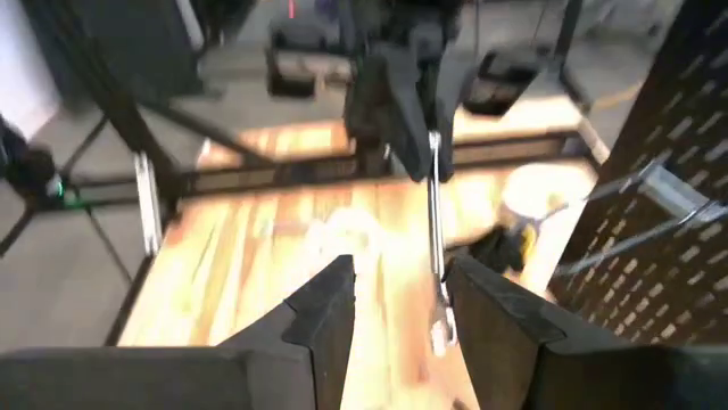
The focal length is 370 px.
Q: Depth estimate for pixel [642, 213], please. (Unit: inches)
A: 11.3 inches
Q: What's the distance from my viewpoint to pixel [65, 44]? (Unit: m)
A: 0.451 metres
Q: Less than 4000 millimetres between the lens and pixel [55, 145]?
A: yes
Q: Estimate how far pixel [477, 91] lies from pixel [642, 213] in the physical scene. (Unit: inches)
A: 6.5 inches
